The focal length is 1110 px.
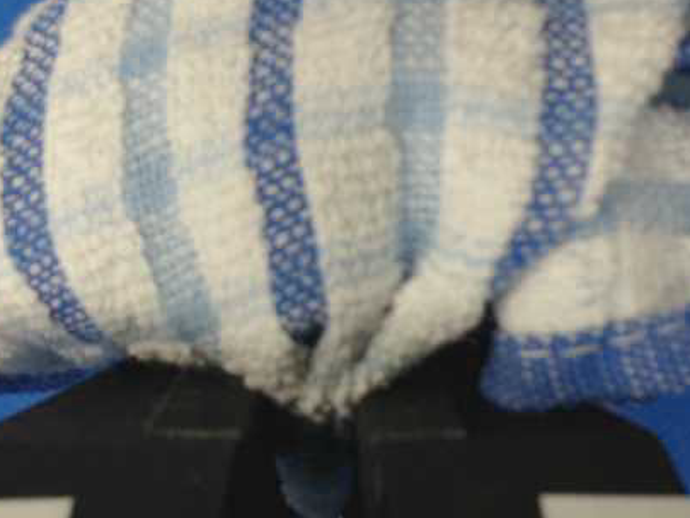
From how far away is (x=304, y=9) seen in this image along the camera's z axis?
0.311 ft

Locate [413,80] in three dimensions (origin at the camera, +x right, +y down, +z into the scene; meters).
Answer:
(0.006, -0.015, 0.092)

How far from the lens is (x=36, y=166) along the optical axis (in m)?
0.097

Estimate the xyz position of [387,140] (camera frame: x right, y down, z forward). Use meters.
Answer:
(0.004, -0.010, 0.091)

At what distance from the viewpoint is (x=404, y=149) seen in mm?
92

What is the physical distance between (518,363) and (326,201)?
0.068 ft

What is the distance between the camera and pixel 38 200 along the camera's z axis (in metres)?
0.097

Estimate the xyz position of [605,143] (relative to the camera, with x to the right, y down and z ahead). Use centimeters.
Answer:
(2.1, -0.9, 8.8)

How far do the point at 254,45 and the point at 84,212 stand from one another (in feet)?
0.068

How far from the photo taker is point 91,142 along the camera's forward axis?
0.096 m

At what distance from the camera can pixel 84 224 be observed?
0.315 feet

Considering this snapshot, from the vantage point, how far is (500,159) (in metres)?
0.089

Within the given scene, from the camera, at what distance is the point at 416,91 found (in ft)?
0.300

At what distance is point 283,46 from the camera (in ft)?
0.306

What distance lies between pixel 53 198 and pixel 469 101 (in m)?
0.037
